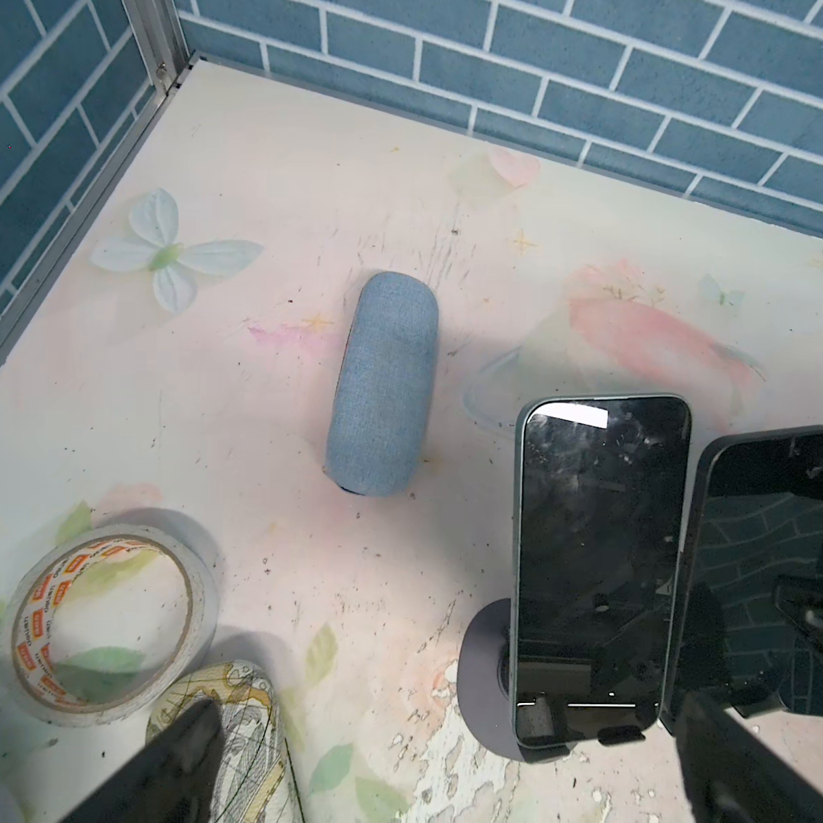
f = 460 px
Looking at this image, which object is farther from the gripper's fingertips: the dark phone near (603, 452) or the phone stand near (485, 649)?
The phone stand.

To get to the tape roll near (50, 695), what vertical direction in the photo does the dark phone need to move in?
Down.

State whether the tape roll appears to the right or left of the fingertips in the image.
Left.

